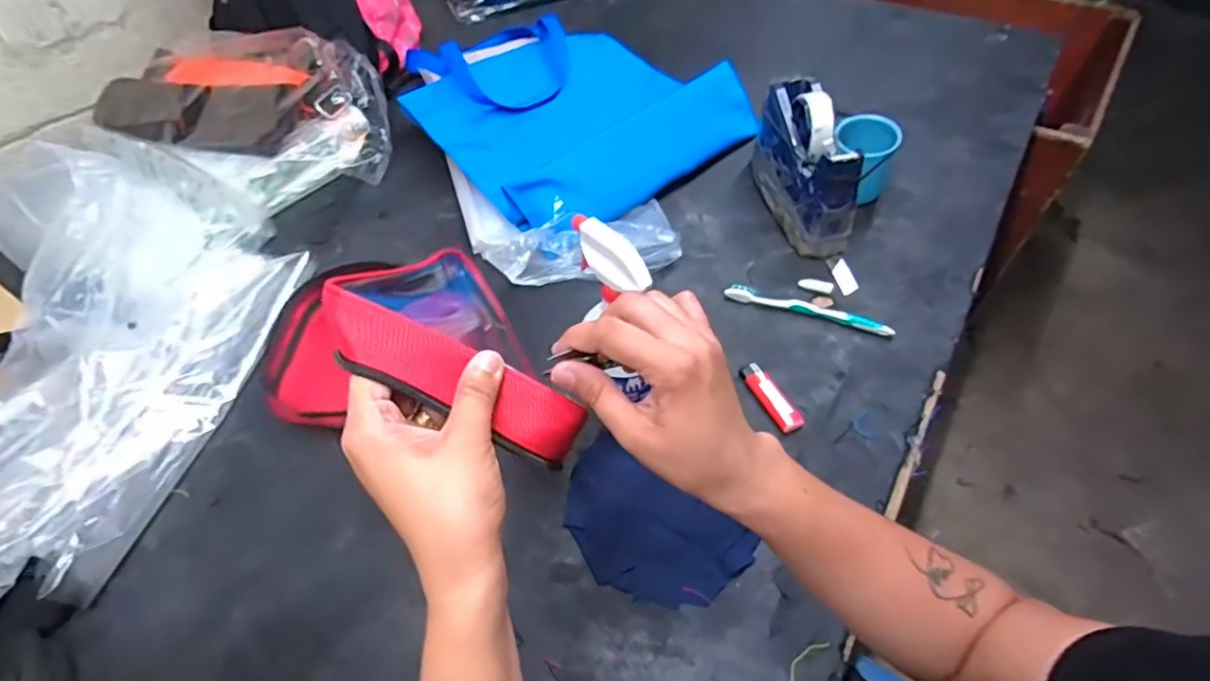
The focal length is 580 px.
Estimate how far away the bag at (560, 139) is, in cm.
81.7
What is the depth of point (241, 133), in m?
0.748
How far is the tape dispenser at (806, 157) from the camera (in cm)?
70.0
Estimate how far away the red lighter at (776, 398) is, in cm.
58.3
